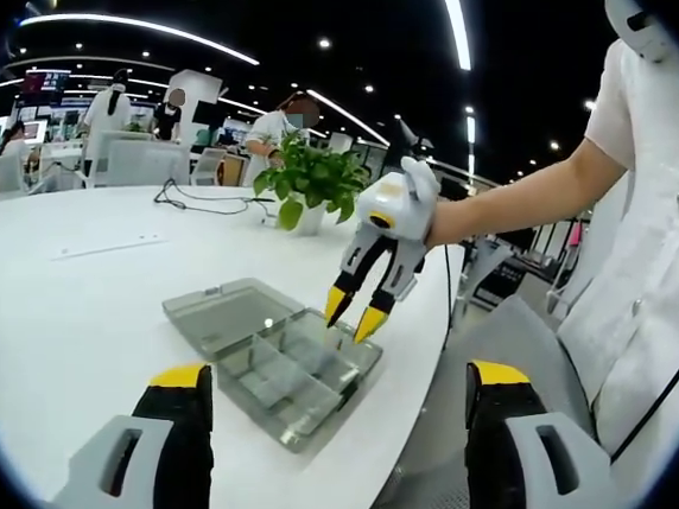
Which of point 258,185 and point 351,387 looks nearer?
point 351,387

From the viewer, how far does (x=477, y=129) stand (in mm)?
3930

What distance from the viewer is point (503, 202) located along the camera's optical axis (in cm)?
25.9

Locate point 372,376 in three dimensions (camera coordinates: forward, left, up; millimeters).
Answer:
(298, -43, -159)

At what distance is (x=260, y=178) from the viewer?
68.7 cm

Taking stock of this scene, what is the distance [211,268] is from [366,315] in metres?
0.31

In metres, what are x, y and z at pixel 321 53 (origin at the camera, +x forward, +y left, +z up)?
(3.139, 0.290, 3.300)

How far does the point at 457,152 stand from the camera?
5.00m

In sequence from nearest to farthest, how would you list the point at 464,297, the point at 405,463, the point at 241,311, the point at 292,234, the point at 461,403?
the point at 405,463 < the point at 461,403 < the point at 241,311 < the point at 292,234 < the point at 464,297

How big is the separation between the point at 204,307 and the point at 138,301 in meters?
0.11

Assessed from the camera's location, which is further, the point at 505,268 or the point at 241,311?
the point at 505,268

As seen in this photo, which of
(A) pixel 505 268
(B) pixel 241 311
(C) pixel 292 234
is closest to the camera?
(B) pixel 241 311

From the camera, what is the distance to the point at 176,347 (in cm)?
23.3

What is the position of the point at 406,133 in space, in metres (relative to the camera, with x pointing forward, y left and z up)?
(1.876, -0.563, 1.015)

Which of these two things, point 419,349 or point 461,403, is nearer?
point 461,403

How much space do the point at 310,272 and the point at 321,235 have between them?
309mm

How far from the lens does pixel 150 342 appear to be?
8.61 inches

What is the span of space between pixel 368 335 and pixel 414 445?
0.476 feet

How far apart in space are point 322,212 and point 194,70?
566.0 cm

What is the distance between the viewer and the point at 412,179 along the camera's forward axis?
0.23 m

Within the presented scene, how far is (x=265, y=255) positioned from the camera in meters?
0.55

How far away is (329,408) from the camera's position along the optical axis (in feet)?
0.62

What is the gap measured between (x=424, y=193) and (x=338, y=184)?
51.5 centimetres
